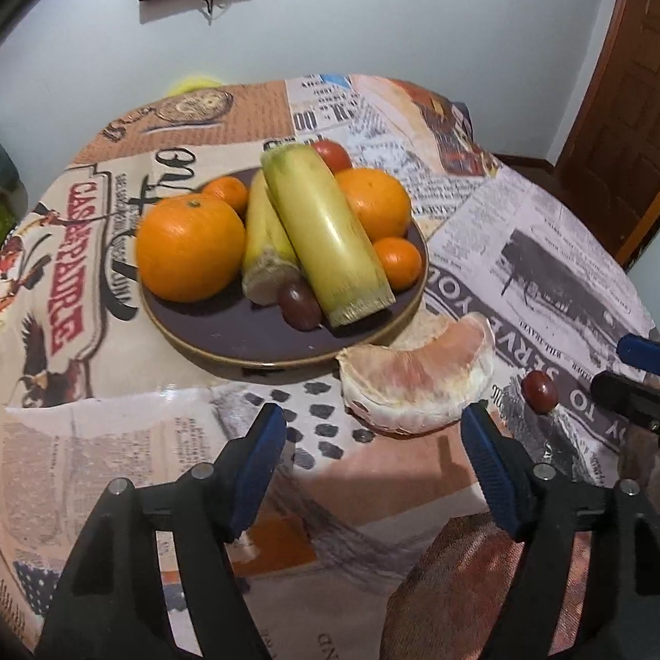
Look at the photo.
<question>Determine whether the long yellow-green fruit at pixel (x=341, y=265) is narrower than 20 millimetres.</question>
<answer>nope</answer>
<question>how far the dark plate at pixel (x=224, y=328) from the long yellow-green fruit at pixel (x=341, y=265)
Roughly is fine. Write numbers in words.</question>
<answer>seventy-three millimetres</answer>
